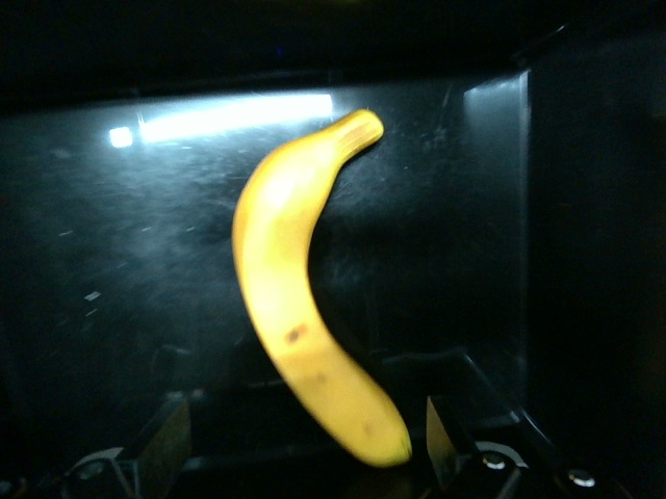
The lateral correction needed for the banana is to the left.
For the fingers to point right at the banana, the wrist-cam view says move up.
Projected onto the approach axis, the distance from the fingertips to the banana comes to 3.0 centimetres.
